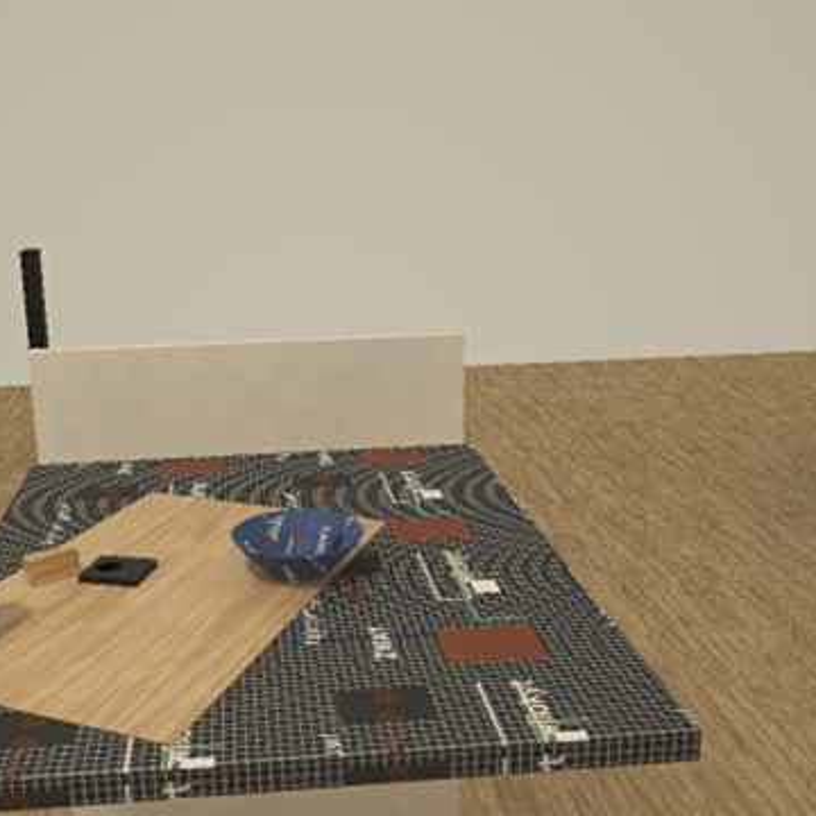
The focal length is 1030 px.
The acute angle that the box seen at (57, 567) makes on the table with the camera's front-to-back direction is 49 degrees.
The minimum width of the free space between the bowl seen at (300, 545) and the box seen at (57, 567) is 16.0 cm.
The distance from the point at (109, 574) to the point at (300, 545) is 20.5 cm.
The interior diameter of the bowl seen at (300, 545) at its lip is 13.5 cm.
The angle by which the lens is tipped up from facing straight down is 75 degrees.
